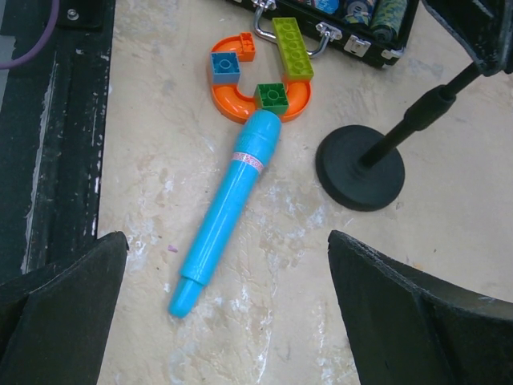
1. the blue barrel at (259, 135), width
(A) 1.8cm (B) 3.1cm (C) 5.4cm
B
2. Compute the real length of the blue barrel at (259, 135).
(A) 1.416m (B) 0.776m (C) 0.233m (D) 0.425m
C
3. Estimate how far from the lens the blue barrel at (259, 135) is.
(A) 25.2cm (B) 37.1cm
B
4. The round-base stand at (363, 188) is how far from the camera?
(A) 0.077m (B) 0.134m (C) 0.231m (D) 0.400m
D
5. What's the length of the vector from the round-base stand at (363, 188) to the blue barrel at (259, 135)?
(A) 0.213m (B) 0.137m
B
